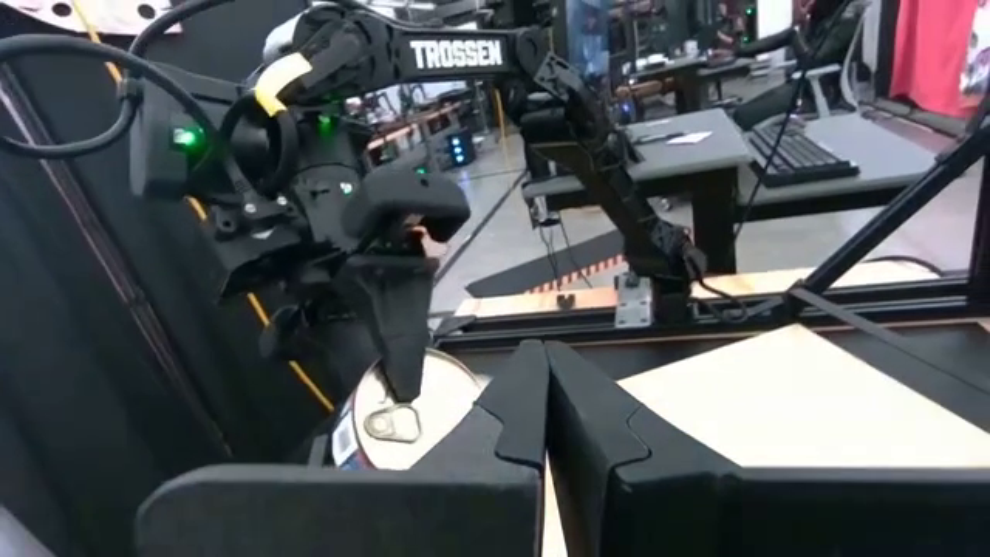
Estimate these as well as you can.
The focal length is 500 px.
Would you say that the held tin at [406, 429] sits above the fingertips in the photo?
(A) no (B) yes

(A) no

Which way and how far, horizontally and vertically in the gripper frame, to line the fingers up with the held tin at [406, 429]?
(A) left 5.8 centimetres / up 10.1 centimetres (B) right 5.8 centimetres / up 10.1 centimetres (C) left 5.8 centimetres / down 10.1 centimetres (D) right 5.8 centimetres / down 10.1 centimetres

(C) left 5.8 centimetres / down 10.1 centimetres

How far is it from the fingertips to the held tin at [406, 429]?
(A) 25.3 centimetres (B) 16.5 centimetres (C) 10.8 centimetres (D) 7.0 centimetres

(B) 16.5 centimetres

